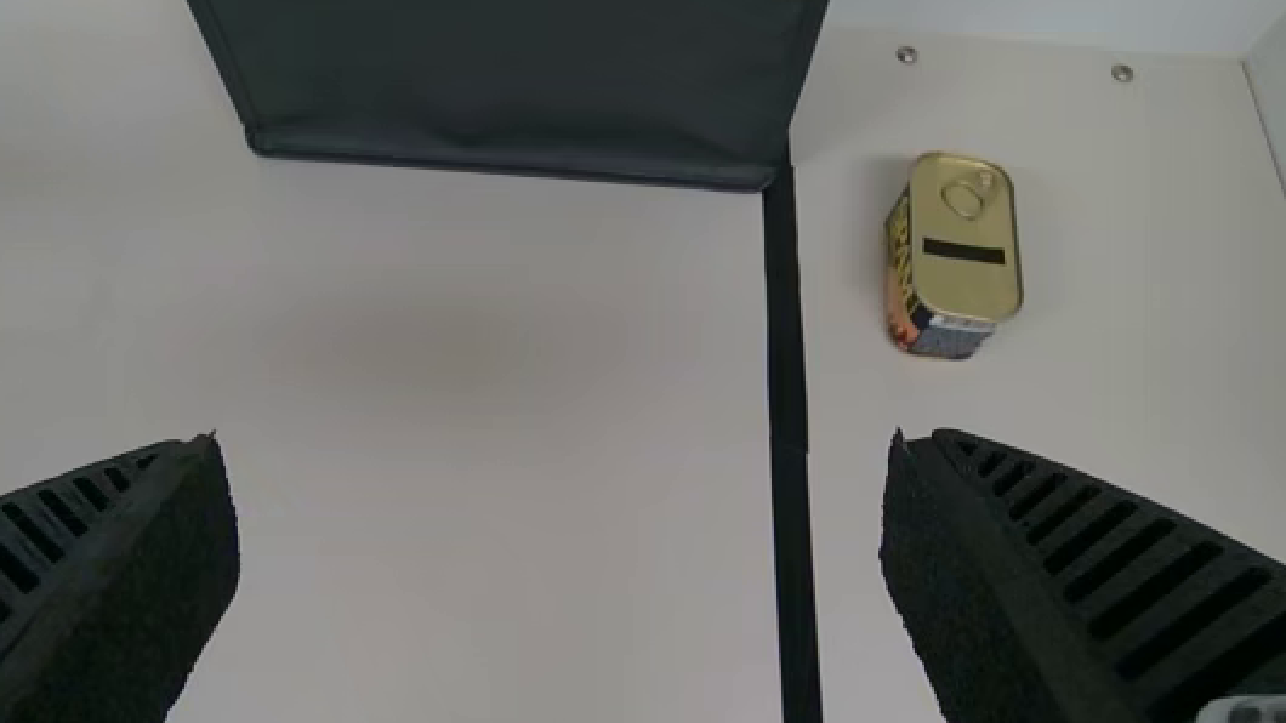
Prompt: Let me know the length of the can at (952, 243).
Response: Approximately 10.8 centimetres.

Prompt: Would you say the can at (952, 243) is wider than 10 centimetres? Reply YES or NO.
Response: NO.

